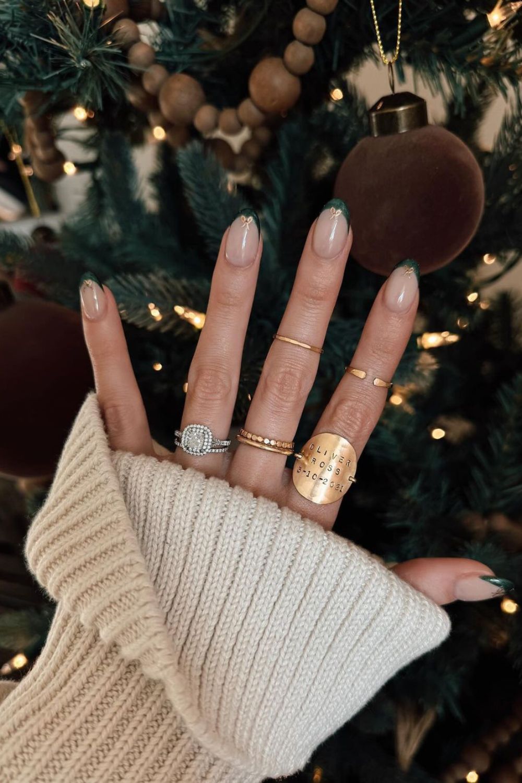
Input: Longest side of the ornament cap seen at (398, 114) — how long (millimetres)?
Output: Roughly 22mm at its longest.
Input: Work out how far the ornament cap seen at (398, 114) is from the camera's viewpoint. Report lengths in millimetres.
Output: About 252mm from the camera.
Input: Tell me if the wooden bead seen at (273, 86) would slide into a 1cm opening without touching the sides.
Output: No.
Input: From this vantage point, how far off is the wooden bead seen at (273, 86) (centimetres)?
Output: 28cm, roughly.
